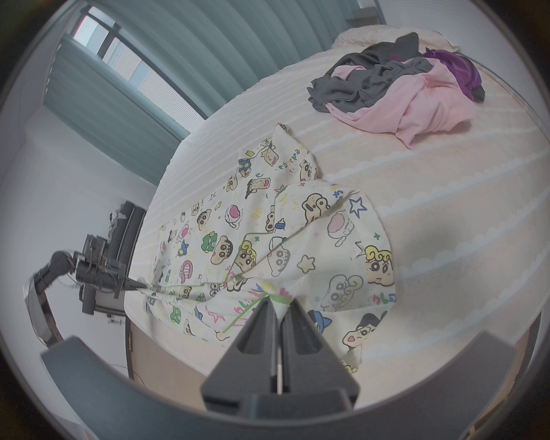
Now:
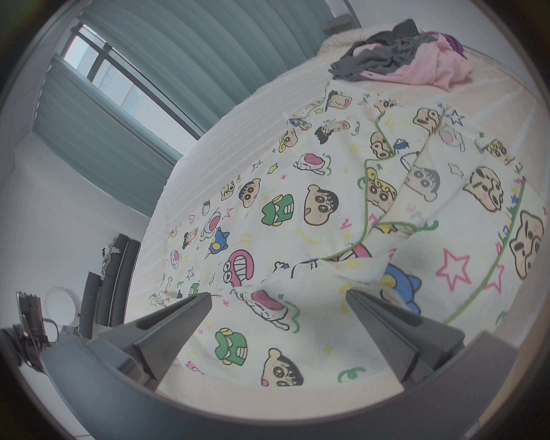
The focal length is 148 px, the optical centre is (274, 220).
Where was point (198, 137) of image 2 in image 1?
[203, 116]
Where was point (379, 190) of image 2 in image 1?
[248, 256]
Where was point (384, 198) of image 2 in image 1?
[248, 262]
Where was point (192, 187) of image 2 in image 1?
[181, 186]
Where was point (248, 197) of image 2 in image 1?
[202, 223]
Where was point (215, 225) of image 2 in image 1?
[184, 234]
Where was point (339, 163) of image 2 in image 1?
[241, 225]
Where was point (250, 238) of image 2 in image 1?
[194, 255]
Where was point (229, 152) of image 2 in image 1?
[208, 163]
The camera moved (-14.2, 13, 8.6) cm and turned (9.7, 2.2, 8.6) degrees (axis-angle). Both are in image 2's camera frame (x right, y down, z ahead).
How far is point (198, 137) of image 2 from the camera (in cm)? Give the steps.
Same point in image 1: (203, 116)
Lens distortion: too large to triangulate
Depth by eye ~ 139.3 cm
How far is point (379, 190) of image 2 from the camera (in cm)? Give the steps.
Same point in image 1: (248, 256)
Lens distortion: too large to triangulate
Depth by eye ~ 12.6 cm
